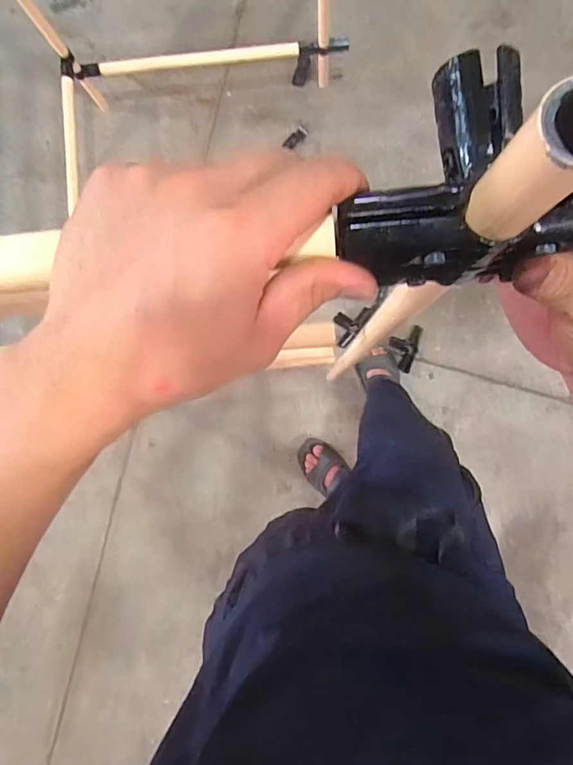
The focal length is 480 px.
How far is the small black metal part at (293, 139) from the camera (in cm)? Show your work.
Opposite edges: (284, 148), (306, 127)
Real size ≈ 8.9 cm
Apparent size = √((306 − 284)² + (148 − 127)²) = 30 px
Depth = focal length × real size / apparent size = 480 × 8.9 / 30 = 142.4 cm
